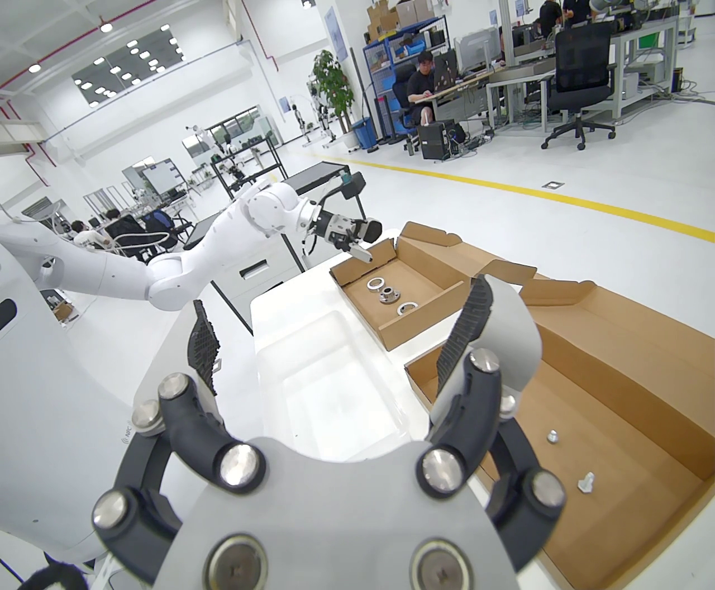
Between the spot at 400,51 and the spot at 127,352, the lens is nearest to the spot at 127,352.
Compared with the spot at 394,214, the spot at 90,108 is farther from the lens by 213 cm.
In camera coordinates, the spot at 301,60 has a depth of 539 cm.
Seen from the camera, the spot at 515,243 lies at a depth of 179 cm.
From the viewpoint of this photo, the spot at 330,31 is 455 cm away.
